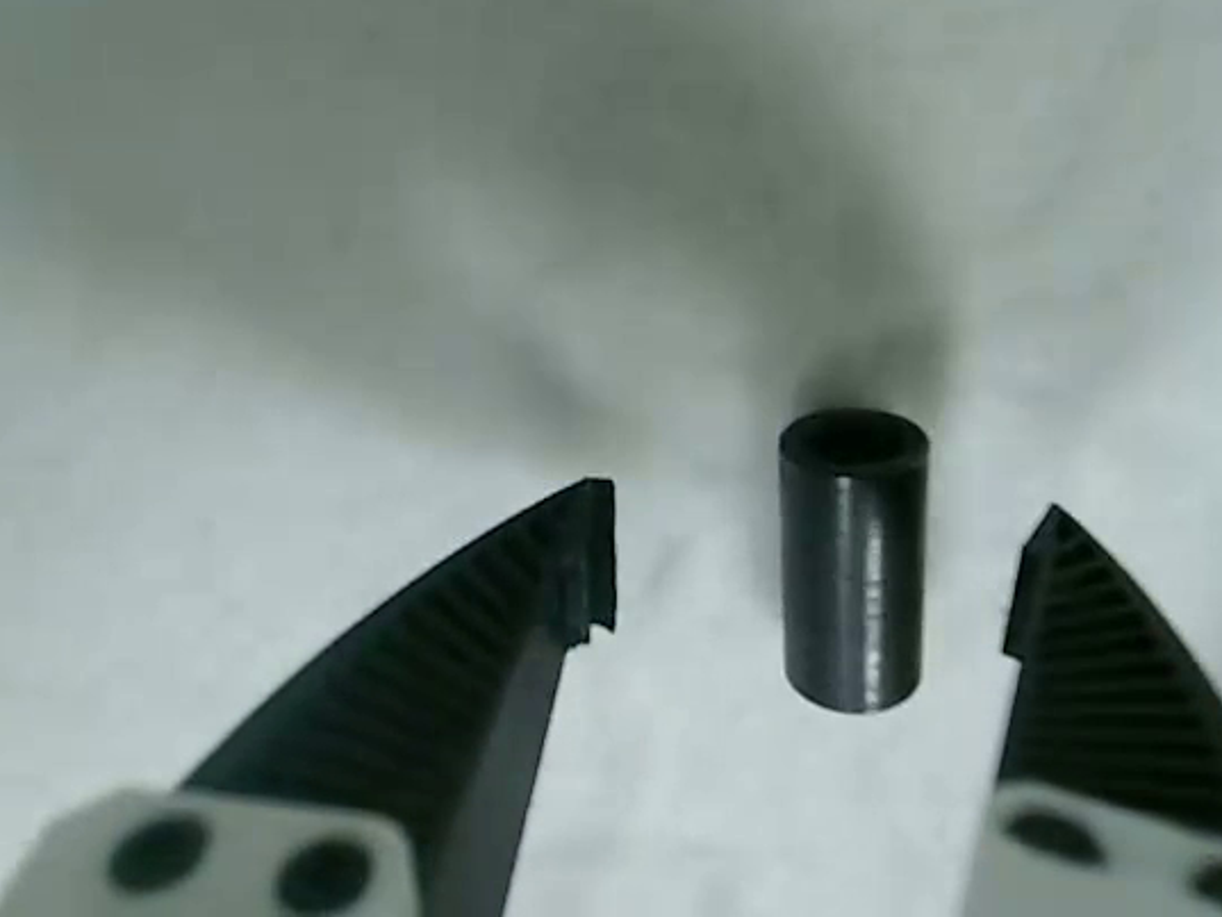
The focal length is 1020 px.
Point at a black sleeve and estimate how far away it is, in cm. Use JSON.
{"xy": [854, 558], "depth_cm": 13.1}
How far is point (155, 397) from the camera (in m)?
0.131
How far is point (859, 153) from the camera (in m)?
0.132
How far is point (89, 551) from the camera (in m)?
0.137
